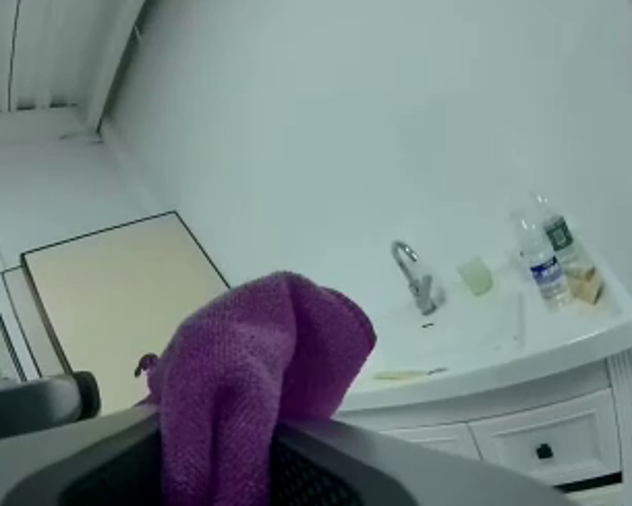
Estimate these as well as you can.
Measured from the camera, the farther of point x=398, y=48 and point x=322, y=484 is point x=398, y=48.
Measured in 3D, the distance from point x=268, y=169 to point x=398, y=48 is 66.5 centimetres.
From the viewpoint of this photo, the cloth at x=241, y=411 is 7.9 centimetres away.
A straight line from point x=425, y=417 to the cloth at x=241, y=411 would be 74.4 centimetres long.
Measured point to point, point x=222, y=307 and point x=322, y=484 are 5.6 centimetres apart.
